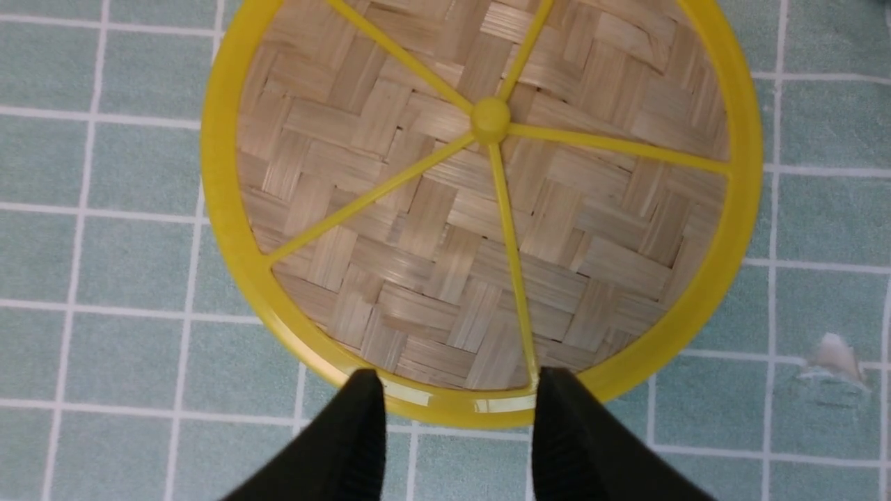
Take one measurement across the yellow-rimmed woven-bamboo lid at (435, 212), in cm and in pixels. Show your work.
Actual size ≈ 21.7 cm
Edges: (209, 212), (754, 212)
Apparent size = 754 - 209 = 545 px
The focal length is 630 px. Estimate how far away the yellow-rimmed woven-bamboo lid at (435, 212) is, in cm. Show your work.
Depth = focal length · actual size / apparent size = 630 · 21.7 / 545 = 25.1 cm
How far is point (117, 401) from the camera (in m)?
0.25
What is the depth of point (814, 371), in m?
0.26
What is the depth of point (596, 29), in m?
0.26
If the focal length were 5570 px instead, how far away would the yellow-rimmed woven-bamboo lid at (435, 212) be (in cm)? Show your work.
Depth = focal length · actual size / apparent size = 5570 · 21.7 / 545 = 221.8 cm
